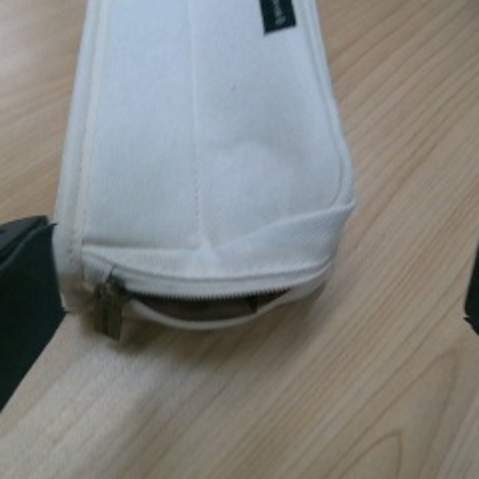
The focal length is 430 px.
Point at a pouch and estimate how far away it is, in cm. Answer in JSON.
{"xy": [204, 202], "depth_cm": 13.5}
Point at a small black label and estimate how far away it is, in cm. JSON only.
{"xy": [284, 22], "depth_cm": 16.3}
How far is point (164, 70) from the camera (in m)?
0.156
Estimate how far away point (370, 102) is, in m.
0.228
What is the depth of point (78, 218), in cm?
13.1
